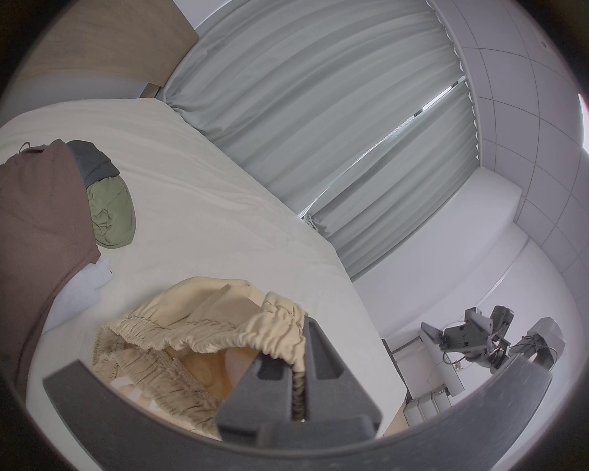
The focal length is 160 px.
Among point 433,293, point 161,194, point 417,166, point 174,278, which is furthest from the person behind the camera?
point 433,293

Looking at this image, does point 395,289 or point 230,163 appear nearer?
point 230,163

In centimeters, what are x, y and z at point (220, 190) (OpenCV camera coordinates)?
(-29.3, -17.8, 58.4)

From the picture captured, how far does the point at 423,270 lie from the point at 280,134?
2.158 meters

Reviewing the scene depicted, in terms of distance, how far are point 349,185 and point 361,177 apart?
131 mm

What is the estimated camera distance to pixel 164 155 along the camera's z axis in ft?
1.358

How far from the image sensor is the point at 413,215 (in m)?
1.649

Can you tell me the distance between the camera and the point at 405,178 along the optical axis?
1354mm

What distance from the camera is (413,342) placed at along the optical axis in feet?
5.258

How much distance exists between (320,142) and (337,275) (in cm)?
97.0

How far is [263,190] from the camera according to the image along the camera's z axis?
1.083 metres

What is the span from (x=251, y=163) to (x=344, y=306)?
1107mm

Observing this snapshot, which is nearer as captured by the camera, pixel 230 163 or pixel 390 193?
pixel 230 163

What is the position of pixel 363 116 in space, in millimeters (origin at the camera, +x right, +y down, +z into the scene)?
(525, -897, 967)

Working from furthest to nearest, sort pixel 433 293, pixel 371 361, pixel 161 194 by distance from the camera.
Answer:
pixel 433 293
pixel 371 361
pixel 161 194

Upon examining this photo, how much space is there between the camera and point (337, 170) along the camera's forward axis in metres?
1.210

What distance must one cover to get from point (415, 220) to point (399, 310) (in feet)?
3.793

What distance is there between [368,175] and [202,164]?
125.7 cm

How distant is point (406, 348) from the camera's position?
169.2 cm

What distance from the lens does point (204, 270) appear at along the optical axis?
30.8 centimetres

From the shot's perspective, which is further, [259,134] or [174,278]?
[259,134]

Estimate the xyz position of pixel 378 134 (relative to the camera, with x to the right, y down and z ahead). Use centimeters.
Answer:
(68.2, -82.1, 106.4)

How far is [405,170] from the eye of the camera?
4.130ft
